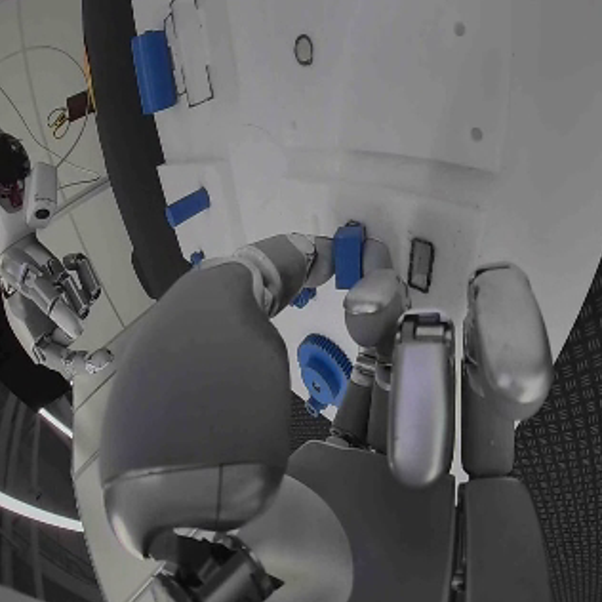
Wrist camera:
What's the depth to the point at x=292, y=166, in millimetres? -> 149 millimetres
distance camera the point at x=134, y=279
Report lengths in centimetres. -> 183.5 centimetres
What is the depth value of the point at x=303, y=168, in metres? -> 0.143 metres
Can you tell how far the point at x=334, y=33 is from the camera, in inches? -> 3.5 inches
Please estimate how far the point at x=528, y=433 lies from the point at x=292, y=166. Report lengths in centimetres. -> 19.3 centimetres
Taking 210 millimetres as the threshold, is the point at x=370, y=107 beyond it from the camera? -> No
